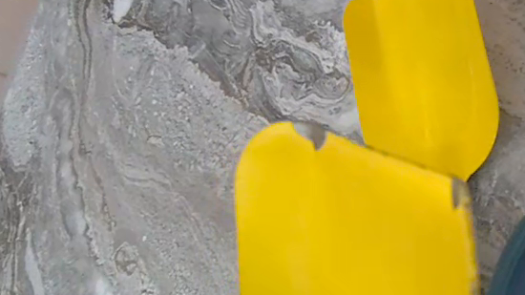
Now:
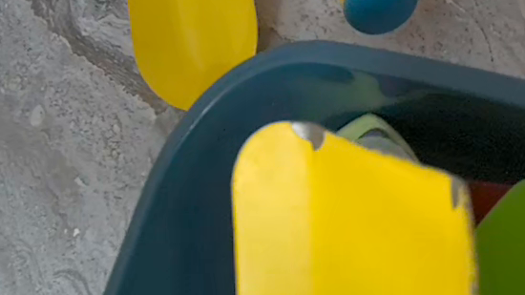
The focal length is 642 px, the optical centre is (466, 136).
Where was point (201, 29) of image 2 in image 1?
[436, 111]
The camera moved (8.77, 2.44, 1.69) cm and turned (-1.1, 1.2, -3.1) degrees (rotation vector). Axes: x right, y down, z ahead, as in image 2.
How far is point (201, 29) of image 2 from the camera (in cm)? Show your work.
Same point in image 1: (436, 111)
Lens distortion: small, but non-square pixels can throw off triangulation
Estimated depth ≈ 25.7 cm
